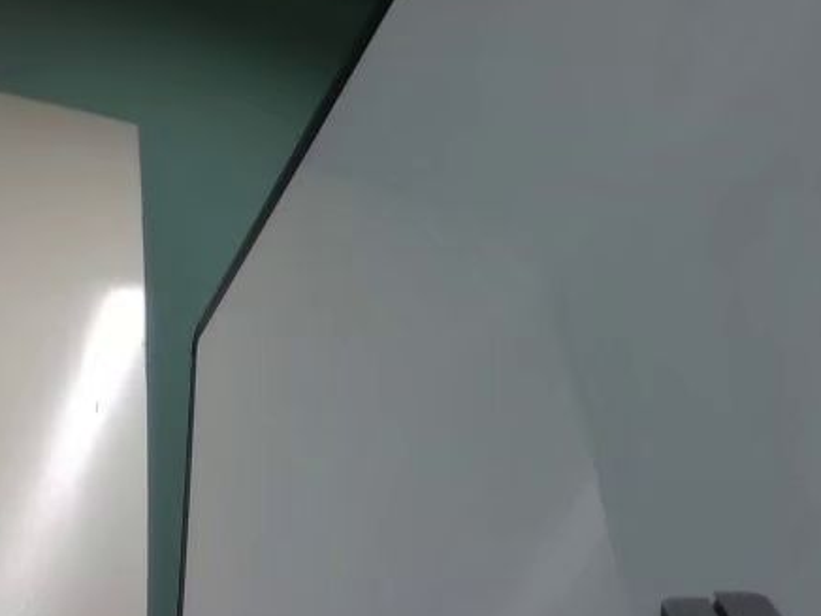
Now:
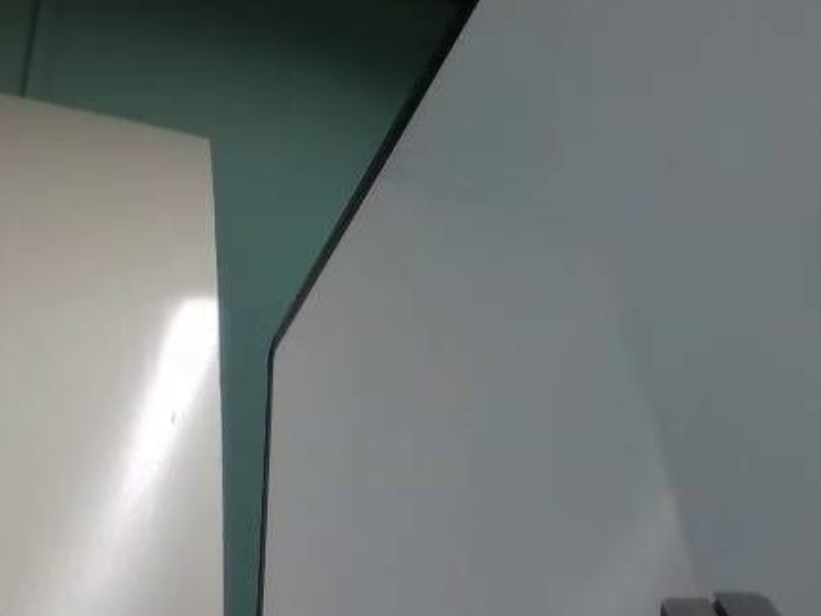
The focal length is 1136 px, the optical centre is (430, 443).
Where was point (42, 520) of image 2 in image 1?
out of view
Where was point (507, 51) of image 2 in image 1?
[428, 37]
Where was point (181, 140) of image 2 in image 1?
[109, 127]
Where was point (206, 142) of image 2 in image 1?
[133, 128]
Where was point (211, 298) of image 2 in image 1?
[138, 288]
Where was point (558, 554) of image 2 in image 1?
[470, 536]
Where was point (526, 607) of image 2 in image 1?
[439, 590]
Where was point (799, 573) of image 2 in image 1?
[697, 549]
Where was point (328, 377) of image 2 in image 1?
[251, 365]
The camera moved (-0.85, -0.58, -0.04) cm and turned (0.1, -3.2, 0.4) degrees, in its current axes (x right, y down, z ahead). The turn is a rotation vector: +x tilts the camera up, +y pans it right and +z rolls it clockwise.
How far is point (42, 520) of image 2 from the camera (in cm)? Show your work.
In image 1: out of view, so can't triangulate
Depth: about 128.6 cm
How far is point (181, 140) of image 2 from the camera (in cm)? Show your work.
In image 1: (109, 127)
Lens distortion: small
Corrected for the turn = (109, 127) rotated by (-0.1, 3.2, -0.4) degrees = (175, 136)
Shift in x = 175 - 181 = -6 px, too small to triangulate
Depth: about 175.1 cm
